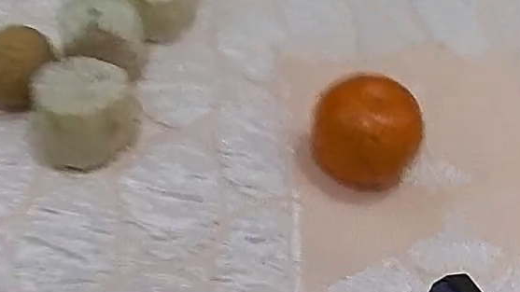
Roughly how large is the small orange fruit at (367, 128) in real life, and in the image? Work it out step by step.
Physical size ~ 3.4 cm
Opposite edges: (357, 186), (377, 74)
Apparent size = sqrt((377 - 357)**2 + (186 - 74)**2) = 114 px
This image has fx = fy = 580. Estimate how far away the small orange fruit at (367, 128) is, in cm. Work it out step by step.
Depth = focal length * physical size / apparent size = 580 * 3.4 / 114 = 17.3 cm
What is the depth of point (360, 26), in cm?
22.1
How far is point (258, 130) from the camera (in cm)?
18.7
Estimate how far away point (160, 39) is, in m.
0.215
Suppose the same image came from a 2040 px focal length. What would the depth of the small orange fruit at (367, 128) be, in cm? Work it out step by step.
Depth = focal length * physical size / apparent size = 2040 * 3.4 / 114 = 60.8 cm
